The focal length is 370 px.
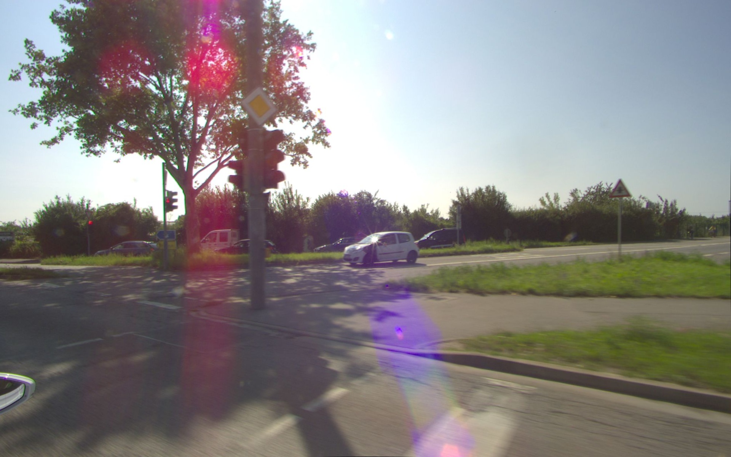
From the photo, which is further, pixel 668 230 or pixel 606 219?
pixel 668 230

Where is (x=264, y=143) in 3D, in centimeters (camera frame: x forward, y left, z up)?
(740, 200, 175)

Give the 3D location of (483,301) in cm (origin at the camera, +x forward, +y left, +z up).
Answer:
(814, -256, -139)

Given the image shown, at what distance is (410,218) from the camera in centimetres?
3970

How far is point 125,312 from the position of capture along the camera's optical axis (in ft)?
24.1

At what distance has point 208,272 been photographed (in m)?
14.4

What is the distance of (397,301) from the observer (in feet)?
27.1

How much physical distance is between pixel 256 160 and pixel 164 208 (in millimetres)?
9810

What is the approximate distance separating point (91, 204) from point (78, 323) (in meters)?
38.1

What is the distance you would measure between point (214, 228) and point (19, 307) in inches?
1088

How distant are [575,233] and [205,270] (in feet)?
136

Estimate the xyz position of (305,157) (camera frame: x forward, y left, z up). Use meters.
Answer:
(23.79, 3.87, 4.80)

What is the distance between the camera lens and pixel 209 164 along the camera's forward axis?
70.9 ft

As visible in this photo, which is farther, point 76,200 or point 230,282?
point 76,200

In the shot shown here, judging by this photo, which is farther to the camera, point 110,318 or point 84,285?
point 84,285

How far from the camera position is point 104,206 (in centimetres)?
3500

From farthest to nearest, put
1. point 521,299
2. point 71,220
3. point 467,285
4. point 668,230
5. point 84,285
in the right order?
point 668,230 > point 71,220 > point 84,285 > point 467,285 > point 521,299

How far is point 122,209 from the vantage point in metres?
34.2

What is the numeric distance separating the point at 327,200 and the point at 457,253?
1675 centimetres

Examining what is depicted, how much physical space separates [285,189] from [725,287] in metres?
32.0

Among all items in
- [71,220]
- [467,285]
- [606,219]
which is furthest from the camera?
[606,219]

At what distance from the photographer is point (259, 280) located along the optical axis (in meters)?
7.67

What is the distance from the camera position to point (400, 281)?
10.6 meters
